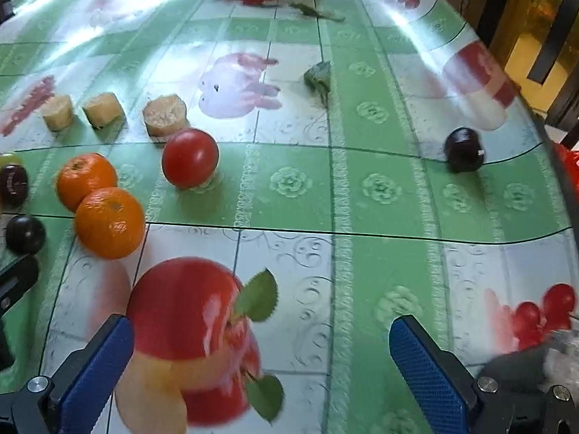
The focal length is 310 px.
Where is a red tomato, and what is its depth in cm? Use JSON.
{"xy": [191, 150], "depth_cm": 15.1}
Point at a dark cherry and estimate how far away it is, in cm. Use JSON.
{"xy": [463, 150], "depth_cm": 15.5}
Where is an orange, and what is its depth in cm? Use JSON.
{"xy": [110, 220], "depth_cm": 13.0}
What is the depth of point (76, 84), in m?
0.235
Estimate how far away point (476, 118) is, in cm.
17.9
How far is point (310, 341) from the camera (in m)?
0.128
